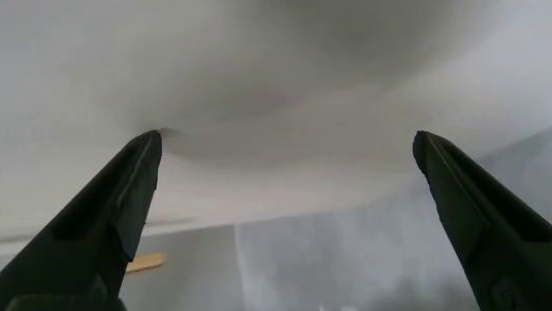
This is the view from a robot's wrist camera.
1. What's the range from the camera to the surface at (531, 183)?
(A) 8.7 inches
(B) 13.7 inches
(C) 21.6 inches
(C)
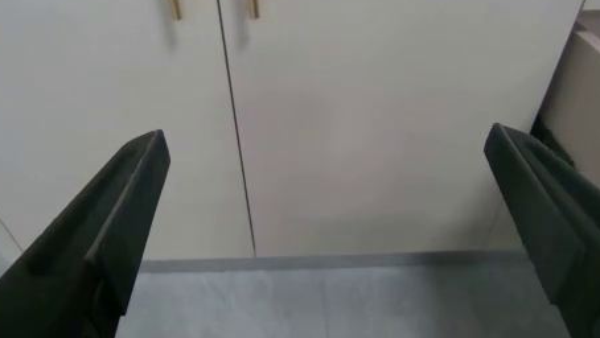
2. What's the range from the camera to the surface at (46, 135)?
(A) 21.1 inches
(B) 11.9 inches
(A)
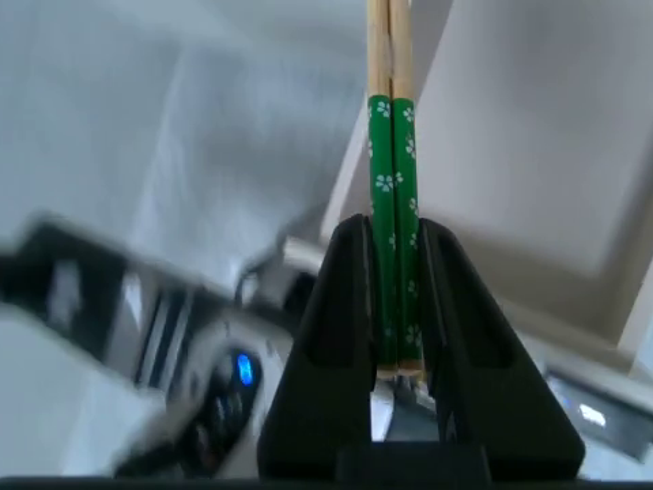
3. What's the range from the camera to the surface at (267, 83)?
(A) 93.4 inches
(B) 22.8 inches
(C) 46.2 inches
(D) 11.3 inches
(C)
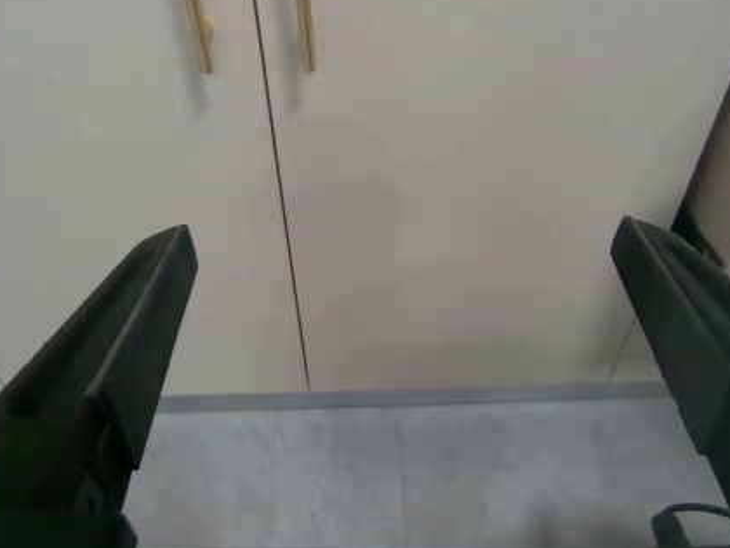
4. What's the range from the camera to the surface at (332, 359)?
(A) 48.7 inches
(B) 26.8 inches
(B)
